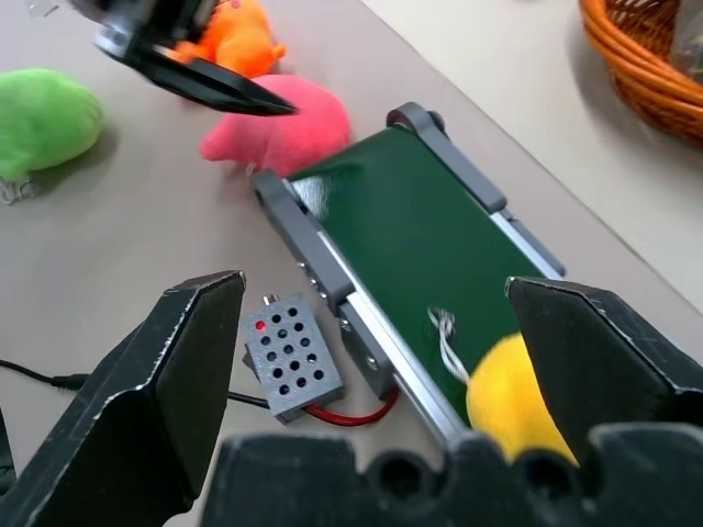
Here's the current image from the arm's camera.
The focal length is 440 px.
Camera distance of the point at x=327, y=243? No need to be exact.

22 centimetres.

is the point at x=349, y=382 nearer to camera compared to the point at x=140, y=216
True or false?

True.

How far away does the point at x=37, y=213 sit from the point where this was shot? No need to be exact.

31 centimetres.

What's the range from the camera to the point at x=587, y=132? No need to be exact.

35 centimetres.

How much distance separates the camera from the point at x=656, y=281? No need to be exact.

28 centimetres.

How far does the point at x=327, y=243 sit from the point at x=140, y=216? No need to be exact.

17 centimetres.

